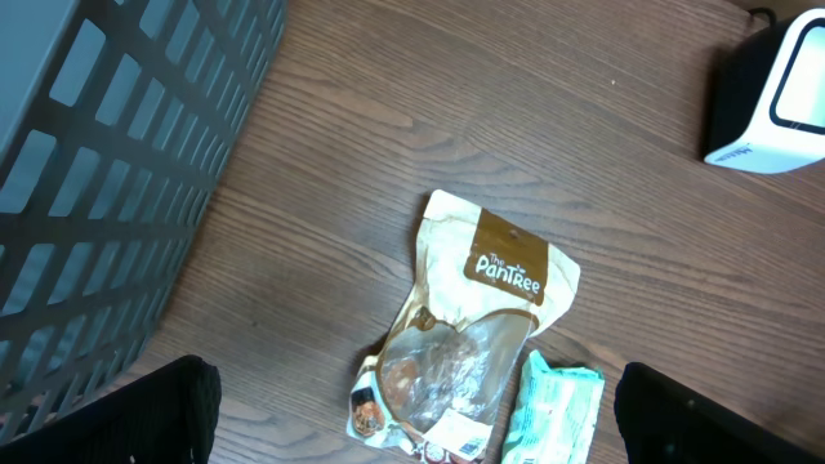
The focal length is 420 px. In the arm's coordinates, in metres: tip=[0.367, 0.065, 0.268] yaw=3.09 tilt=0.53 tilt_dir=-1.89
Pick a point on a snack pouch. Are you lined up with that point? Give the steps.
Snack pouch: pixel (496, 279)
Where the gripper would land: (365, 288)
Offset right in the picture ~ 0.102 m
Offset up in the picture ~ 0.010 m
Picture right, in the arm's axes = (cos(yaw), sin(yaw)) = (cos(3.09), sin(3.09)) = (-0.999, 0.052)
Picture up, in the arm's axes = (-sin(yaw), cos(yaw)) = (-0.052, -0.999)
Move = offset right * picture right + offset up * picture up = 0.102 * (-0.999, 0.052) + 0.010 * (-0.052, -0.999) = (-0.102, -0.005) m
New position = tip + move = (0.367, 0.065) + (-0.102, -0.005) = (0.265, 0.060) m
Distance to move = sqrt((-0.102)**2 + (-0.005)**2) = 0.102 m
Lined up (within 0.02 m)? 0.102 >= 0.02, so no
